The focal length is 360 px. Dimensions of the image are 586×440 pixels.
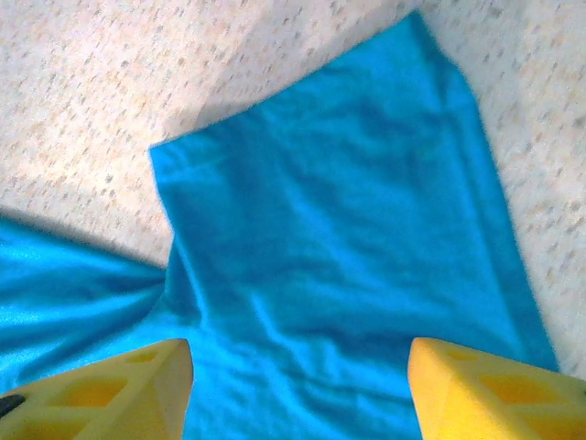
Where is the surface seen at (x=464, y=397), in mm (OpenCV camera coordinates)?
(31, 31, 64)

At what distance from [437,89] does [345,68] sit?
0.142 ft

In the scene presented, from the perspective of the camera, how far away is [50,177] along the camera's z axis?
0.774 feet

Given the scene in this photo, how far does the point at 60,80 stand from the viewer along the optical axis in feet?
0.746

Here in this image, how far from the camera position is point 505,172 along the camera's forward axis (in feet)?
0.515

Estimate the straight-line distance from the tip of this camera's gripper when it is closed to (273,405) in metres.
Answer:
0.124

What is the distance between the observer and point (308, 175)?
0.593ft

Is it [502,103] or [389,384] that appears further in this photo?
[389,384]

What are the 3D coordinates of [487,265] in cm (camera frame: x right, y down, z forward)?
(8.6, 1.9, 15.9)

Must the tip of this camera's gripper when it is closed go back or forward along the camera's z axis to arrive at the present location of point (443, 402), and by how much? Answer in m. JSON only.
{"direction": "back", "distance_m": 0.020}

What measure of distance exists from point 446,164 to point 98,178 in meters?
0.202

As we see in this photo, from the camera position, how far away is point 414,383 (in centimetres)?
9.0

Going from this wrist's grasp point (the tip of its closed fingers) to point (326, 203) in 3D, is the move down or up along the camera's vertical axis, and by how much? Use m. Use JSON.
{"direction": "up", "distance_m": 0.045}

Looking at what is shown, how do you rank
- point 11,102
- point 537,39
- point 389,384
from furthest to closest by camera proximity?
point 11,102
point 389,384
point 537,39

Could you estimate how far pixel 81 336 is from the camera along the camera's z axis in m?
0.233

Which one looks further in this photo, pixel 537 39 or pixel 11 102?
pixel 11 102

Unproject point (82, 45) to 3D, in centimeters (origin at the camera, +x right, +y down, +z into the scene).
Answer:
(-13.1, -11.1, 22.0)

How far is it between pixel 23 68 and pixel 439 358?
29.6 centimetres

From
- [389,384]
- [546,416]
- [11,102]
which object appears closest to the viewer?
[546,416]

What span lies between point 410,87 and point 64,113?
21.2 centimetres

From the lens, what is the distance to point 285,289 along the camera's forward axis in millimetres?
188

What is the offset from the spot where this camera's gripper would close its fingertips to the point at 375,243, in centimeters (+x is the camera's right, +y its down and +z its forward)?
(3.8, -2.5, 8.1)

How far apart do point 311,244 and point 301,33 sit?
106mm

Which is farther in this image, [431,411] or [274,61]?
[274,61]

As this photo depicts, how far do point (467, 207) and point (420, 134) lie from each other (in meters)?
0.039

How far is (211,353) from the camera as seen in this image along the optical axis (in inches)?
8.06

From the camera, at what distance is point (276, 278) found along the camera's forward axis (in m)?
0.189
